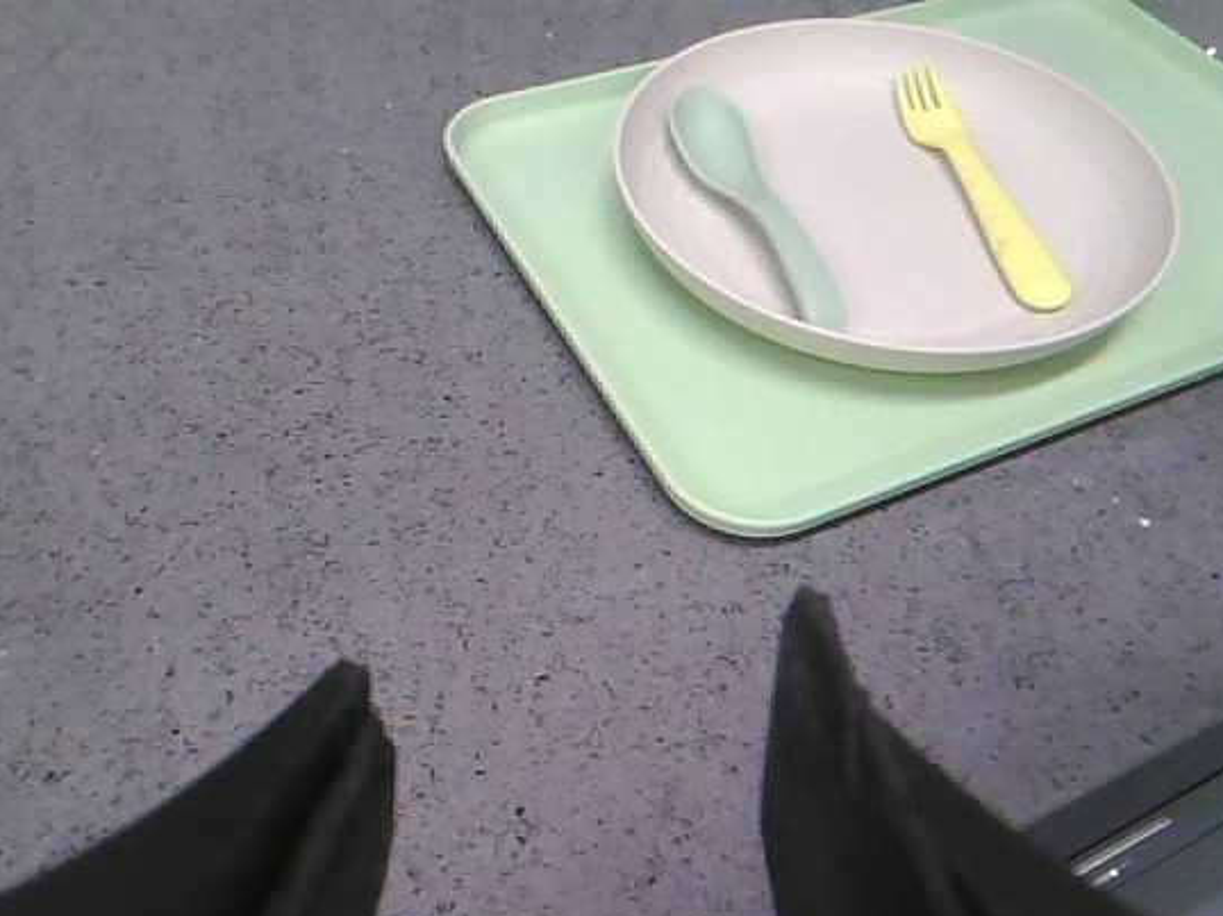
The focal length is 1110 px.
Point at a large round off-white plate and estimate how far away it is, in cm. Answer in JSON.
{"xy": [878, 198], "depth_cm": 47.7}
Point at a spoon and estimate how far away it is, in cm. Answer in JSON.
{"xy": [705, 126], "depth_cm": 47.5}
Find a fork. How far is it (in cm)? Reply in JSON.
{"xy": [933, 119], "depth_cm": 50.5}
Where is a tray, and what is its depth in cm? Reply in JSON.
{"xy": [771, 442], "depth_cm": 38.8}
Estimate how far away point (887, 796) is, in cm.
9.0
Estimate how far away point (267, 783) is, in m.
0.089
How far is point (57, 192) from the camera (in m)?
0.468
